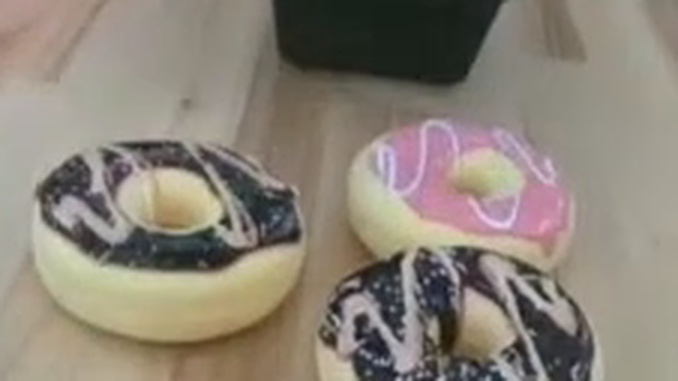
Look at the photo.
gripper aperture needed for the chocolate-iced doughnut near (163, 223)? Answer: 7.7 cm
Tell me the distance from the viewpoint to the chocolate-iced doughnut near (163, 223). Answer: 29.7 cm
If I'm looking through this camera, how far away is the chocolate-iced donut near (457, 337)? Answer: 28.5 cm
